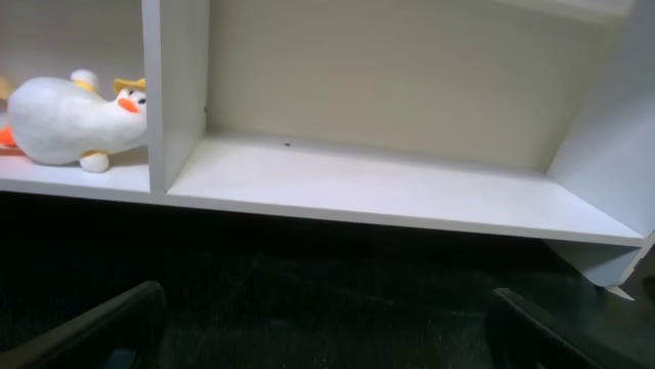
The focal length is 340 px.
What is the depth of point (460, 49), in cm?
45.6
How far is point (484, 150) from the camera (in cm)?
52.9
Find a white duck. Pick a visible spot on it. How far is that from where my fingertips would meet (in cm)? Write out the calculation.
Where the fingertips would meet: pixel (326, 290), depth ≈ 9.9 cm
White duck: pixel (72, 127), depth ≈ 29.2 cm
Ahead = object depth − fingertip depth = 29.2 − 9.9 = 19.3 cm
Right of the fingertips ≈ -22.3 cm
Down from the fingertips ≈ -8.3 cm
Total distance = √(ahead² + right² + down²) = √(19.3² + (-22.3)² + (-8.3)²) = 30.6 cm
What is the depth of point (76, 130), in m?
0.293
